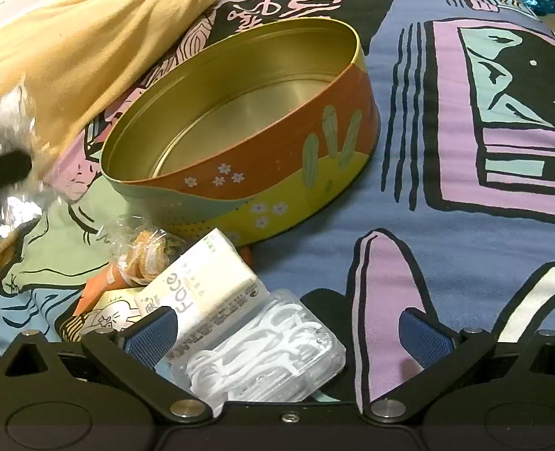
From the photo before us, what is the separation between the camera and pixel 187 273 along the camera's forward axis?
0.655ft

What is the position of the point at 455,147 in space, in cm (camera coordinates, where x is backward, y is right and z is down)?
(-24.3, 14.2, -6.2)

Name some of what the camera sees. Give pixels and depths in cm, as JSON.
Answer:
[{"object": "patterned bedspread", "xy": [498, 236], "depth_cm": 18.6}, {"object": "tissue pack", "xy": [210, 287], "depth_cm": 18.9}, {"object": "round tin", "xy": [247, 122], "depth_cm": 39.1}]

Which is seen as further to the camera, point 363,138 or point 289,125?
point 363,138

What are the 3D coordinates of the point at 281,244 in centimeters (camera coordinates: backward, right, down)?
(-25.7, 0.3, 1.4)

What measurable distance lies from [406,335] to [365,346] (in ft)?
0.218

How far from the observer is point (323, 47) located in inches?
13.15

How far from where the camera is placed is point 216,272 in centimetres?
19.4

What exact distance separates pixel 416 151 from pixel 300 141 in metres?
0.106

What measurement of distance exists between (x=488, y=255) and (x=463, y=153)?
95 mm

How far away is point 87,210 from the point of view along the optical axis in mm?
397

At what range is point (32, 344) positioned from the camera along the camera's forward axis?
0.225 feet

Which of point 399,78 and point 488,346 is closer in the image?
point 488,346

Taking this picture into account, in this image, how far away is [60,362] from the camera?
6.3 centimetres

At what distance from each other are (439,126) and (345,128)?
0.317ft

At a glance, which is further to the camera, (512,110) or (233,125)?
(233,125)

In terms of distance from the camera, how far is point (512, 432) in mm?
40

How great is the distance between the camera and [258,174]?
0.721ft
